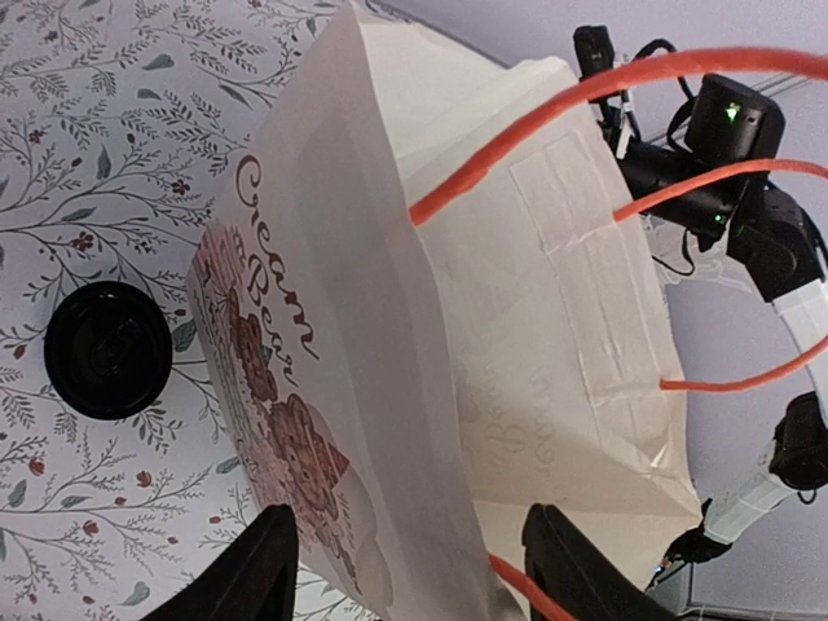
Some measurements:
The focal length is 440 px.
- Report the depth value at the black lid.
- 24.8 cm
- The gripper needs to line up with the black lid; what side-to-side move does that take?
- left: 20.4 cm
